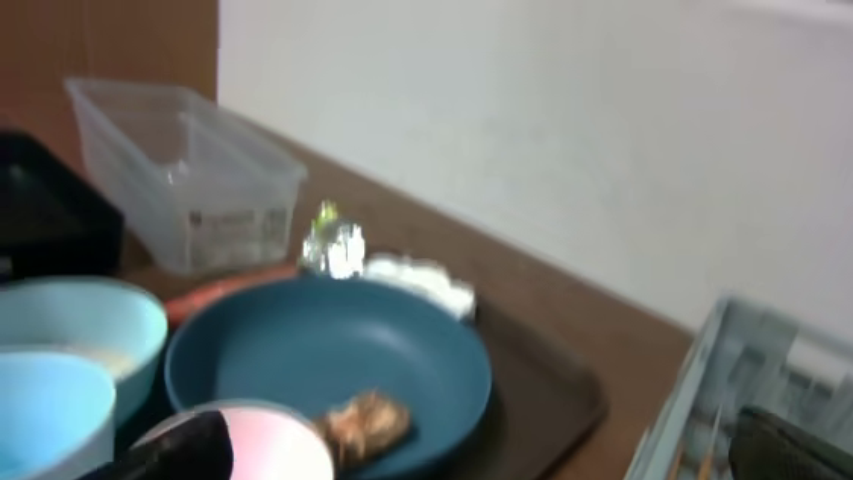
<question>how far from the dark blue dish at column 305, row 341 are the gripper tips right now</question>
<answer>about 13 inches</answer>
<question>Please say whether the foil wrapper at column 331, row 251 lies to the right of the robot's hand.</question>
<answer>no</answer>
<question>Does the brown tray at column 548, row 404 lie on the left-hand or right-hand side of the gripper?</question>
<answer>right</answer>
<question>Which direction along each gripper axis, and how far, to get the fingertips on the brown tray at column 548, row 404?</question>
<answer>right by 2 inches, down by 8 inches, forward by 10 inches</answer>
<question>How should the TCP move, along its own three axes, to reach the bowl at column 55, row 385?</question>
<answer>left by 8 inches, down by 3 inches, forward by 5 inches</answer>
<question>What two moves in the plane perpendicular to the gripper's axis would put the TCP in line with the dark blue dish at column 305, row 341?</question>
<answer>left by 6 inches, down by 6 inches</answer>
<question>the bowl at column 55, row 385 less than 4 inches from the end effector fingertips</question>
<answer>no</answer>
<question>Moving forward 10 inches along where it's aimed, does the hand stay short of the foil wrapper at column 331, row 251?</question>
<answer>yes</answer>
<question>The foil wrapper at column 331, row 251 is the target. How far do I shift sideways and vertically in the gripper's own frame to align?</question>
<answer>left by 6 inches, down by 4 inches</answer>
